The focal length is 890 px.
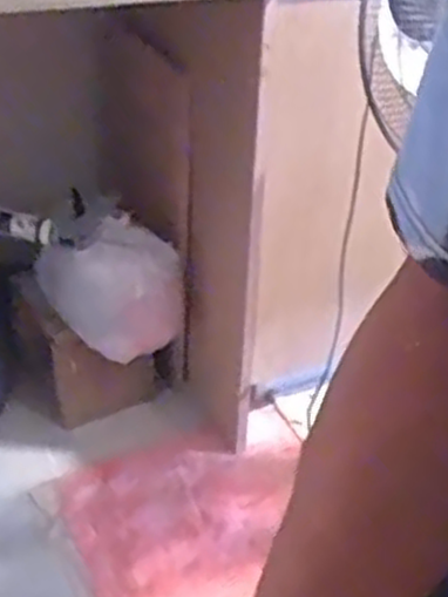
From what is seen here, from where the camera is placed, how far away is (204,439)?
195.0 centimetres

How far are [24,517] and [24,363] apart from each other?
45.4 cm

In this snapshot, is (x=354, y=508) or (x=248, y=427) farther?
(x=248, y=427)

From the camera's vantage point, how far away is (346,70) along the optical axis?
1.75 m

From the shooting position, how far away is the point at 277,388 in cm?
201.6

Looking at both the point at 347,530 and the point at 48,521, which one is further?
the point at 48,521

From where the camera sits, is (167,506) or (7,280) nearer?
(167,506)

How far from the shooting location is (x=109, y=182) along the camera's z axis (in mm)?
1847

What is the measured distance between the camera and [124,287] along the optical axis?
183.6 centimetres

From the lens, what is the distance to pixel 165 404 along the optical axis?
2.06 m

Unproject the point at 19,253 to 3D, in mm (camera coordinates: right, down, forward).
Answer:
(-458, -99, 2034)

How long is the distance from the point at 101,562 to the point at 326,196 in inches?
33.96

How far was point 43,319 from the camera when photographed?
6.920 ft

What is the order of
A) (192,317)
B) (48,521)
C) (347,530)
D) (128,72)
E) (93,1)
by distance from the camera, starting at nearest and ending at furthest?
1. (347,530)
2. (93,1)
3. (128,72)
4. (48,521)
5. (192,317)

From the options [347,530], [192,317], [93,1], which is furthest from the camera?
[192,317]

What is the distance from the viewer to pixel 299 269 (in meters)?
1.93

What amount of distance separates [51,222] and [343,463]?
1.50 m

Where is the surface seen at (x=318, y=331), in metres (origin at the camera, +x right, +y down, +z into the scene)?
(0.217, 0.076, 2.026)

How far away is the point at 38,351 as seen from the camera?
2112 mm

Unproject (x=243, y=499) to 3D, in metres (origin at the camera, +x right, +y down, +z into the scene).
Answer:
(0.039, 0.398, 1.758)

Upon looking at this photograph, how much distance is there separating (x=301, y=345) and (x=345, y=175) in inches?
15.88

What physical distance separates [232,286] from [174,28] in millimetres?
630

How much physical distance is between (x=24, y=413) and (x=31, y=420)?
2.6 centimetres
